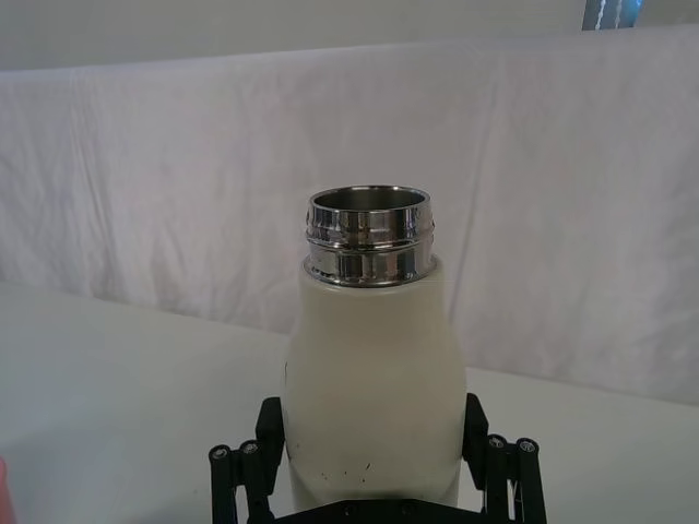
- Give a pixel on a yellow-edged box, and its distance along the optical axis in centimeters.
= no yellow-edged box in view
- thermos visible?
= yes
